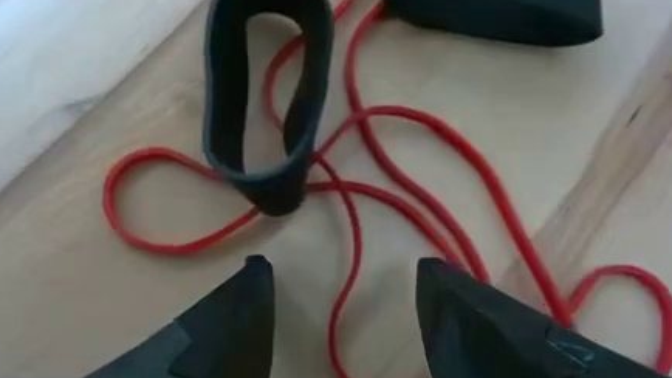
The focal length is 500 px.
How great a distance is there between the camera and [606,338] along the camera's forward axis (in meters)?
0.120

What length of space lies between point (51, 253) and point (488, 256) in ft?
0.323

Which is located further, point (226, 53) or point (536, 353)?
point (226, 53)

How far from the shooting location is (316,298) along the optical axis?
0.365ft

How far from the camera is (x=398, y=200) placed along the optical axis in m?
0.118

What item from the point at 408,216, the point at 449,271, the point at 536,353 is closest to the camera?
the point at 536,353

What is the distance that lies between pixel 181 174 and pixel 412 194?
0.177ft

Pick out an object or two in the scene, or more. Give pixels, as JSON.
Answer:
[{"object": "thin red rubber band", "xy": [356, 240]}, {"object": "wide black band", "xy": [265, 78]}]

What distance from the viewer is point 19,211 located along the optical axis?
10.5 centimetres

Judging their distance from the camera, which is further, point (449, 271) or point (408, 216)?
point (408, 216)

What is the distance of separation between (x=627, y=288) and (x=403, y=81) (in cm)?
7.3

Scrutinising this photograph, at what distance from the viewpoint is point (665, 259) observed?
0.126m

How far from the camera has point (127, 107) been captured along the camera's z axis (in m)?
0.114

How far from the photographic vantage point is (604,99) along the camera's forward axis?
0.134 metres

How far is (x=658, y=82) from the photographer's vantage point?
13.8cm

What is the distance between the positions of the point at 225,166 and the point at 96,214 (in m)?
0.036

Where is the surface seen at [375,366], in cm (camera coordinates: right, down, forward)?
(0.8, 3.9, 11.0)

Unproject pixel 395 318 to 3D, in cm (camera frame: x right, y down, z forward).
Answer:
(1.3, 2.9, 11.3)
